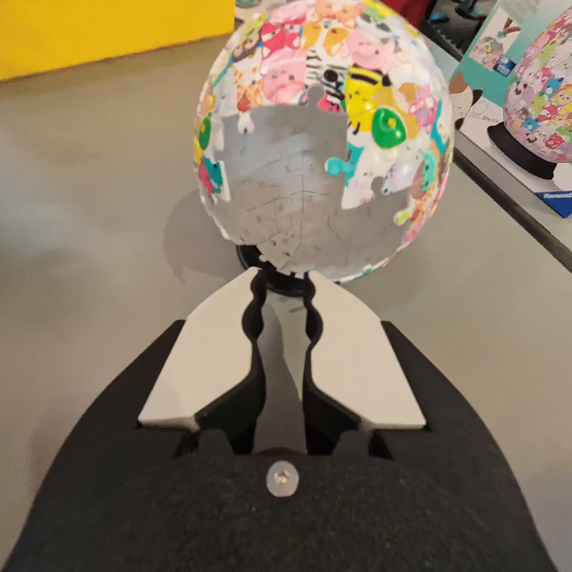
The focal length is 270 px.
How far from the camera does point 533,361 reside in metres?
0.19

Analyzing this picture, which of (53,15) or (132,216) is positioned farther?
(53,15)

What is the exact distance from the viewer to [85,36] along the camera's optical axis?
0.842ft

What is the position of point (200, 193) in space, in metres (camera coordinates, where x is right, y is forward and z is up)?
(-0.042, 0.132, 0.045)

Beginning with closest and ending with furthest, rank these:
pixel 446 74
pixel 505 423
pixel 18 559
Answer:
pixel 18 559, pixel 505 423, pixel 446 74

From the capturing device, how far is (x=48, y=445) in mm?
131

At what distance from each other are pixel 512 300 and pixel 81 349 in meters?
0.31

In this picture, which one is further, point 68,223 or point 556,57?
point 556,57

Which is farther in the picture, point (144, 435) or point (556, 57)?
point (556, 57)

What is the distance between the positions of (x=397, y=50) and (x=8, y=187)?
261 millimetres

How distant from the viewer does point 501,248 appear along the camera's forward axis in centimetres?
24.2

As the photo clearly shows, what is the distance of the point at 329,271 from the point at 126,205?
0.17m

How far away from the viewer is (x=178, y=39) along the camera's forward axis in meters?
0.31

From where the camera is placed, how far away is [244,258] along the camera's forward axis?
191 mm

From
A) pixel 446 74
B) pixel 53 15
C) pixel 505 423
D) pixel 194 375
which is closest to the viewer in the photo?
pixel 194 375

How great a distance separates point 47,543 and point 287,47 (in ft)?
0.44

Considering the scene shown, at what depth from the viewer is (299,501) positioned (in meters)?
0.04

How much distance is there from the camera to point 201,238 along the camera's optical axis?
200 mm

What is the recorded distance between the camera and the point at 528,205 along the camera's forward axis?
0.28 meters

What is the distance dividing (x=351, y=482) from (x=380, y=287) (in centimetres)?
17.2

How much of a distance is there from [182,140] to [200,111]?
0.16 m

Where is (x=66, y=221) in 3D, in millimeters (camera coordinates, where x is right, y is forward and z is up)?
(-156, 190, 45)

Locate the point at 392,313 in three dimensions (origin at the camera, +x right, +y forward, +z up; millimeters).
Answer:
(78, 195, -21)
